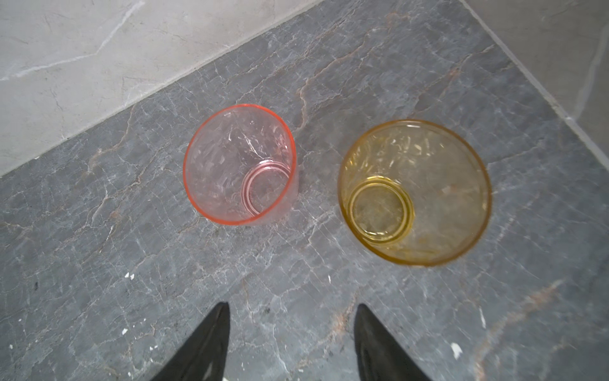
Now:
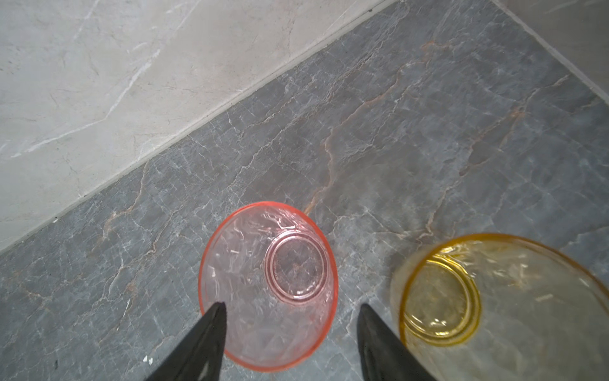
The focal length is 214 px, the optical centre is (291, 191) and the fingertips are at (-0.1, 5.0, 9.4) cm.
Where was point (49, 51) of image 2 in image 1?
out of view
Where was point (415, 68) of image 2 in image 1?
[380, 33]
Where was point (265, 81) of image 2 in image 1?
[250, 38]
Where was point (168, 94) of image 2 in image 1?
[159, 38]
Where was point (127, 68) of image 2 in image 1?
[122, 3]
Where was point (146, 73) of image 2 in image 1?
[139, 11]
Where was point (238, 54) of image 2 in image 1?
[227, 7]
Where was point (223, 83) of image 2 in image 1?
[211, 35]
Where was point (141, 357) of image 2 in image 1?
[123, 274]
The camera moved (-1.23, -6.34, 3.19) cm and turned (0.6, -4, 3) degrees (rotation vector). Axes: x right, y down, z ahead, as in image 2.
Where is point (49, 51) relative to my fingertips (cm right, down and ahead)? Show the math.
Same point in image 1: out of view, so can't triangulate
Depth ~ 17.6 cm
Right of the camera ~ -20.0 cm
Down from the camera ~ -10.9 cm
From the fingertips = (right, down, depth) - fingertips = (-20.0, -10.9, 17.6) - (-0.1, 5.0, 9.4) = (-19.9, -15.9, 8.2) cm
Is that point where the fingertips would close? no
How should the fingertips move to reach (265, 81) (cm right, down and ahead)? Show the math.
Same point in image 1: (250, 38)
Lens distortion: small, but non-square pixels can throw off triangulation
Depth ~ 26.5 cm
Right of the camera ~ -3.2 cm
Down from the camera ~ -12.7 cm
From the fingertips = (right, down, depth) - fingertips = (-3.2, -12.7, 26.5) - (-0.1, 5.0, 9.4) = (-3.1, -17.7, 17.1) cm
Is that point where the fingertips would close? no
